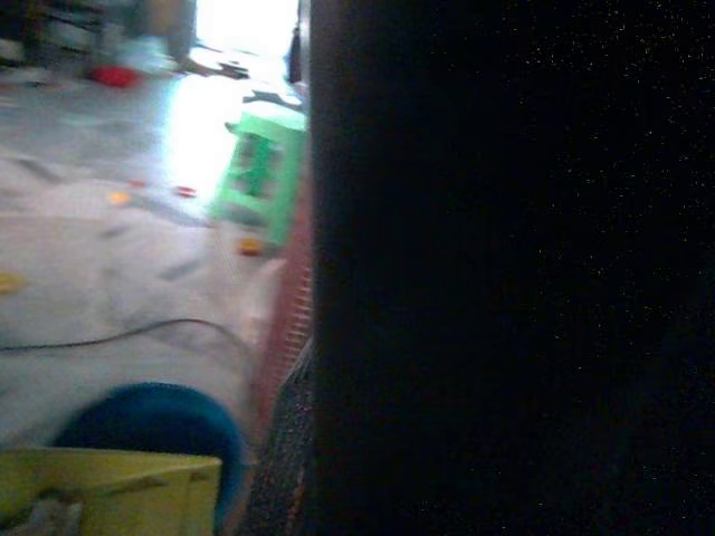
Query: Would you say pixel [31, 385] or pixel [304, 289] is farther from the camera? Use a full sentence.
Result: Ranking pixel [31, 385] and pixel [304, 289] by depth, the farther comes out as pixel [31, 385].
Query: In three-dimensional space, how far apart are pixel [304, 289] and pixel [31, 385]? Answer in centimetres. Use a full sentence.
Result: The distance separating pixel [304, 289] and pixel [31, 385] is roughly 62.1 centimetres.
